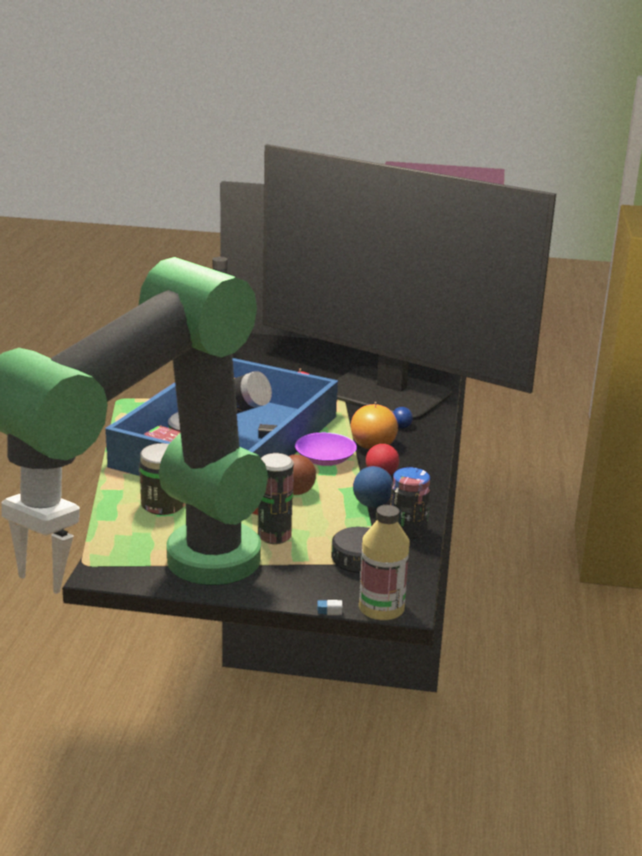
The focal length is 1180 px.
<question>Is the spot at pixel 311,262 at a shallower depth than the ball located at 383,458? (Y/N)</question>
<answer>N</answer>
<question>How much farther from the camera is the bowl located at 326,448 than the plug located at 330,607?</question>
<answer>~0.47 m</answer>
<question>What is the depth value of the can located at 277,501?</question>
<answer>~1.78 m</answer>
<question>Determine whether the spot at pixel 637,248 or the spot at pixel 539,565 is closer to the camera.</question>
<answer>the spot at pixel 637,248</answer>
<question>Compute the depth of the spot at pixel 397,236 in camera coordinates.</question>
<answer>~2.20 m</answer>
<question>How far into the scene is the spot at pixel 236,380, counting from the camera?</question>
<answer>~2.05 m</answer>
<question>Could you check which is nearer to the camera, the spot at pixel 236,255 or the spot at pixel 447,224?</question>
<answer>the spot at pixel 447,224</answer>
